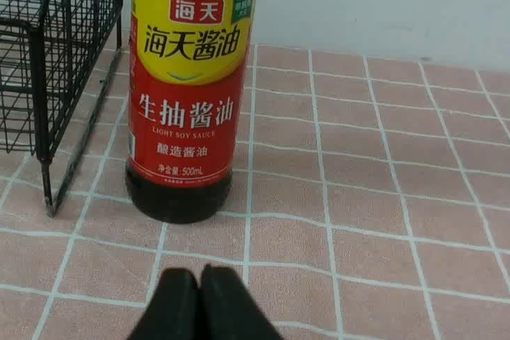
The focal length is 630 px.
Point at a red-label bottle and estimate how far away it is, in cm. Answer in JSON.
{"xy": [190, 82], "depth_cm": 32.0}
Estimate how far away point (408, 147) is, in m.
0.474
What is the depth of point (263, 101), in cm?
51.7
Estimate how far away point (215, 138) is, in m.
0.353
